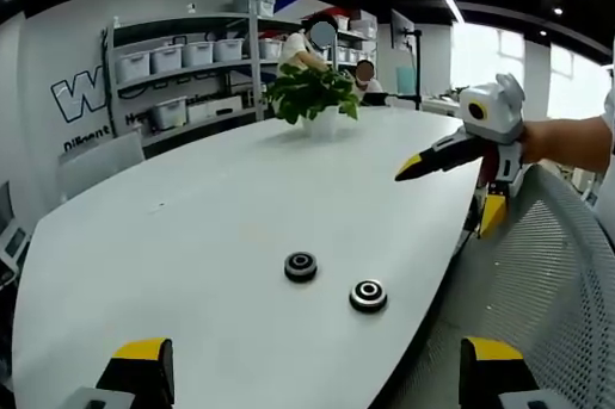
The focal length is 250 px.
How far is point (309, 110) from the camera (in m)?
0.855
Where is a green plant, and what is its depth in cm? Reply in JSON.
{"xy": [309, 91], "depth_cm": 81.2}
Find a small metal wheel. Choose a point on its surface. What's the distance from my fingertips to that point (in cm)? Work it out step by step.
Where the fingertips would meet: at (333, 346), depth ≈ 11.6 cm
Small metal wheel: at (368, 295), depth ≈ 27.8 cm
Ahead = object depth − fingertip depth = 27.8 − 11.6 = 16.2 cm
Right of the fingertips ≈ 4.4 cm
Down from the fingertips ≈ 1.8 cm
Straight-line distance = √(ahead² + right² + down²) = √(16.2² + 4.4² + 1.8²) = 16.9 cm
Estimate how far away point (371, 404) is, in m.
0.190
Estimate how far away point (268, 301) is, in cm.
29.6
